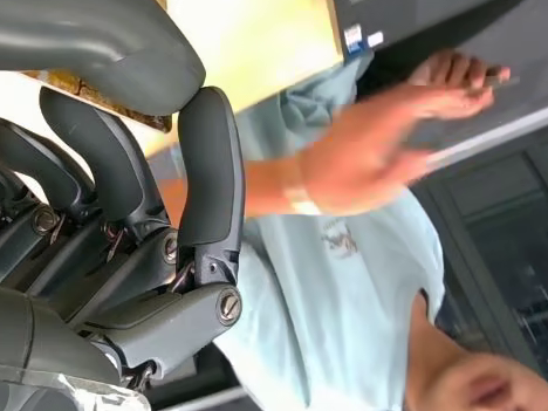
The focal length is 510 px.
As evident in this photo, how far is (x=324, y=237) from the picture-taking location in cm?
62.0

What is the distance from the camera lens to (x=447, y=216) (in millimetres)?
3609

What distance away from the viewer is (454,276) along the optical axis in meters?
3.51

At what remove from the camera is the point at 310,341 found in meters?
0.61

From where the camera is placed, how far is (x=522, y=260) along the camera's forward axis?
358.8 centimetres

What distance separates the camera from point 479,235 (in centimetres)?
361.0
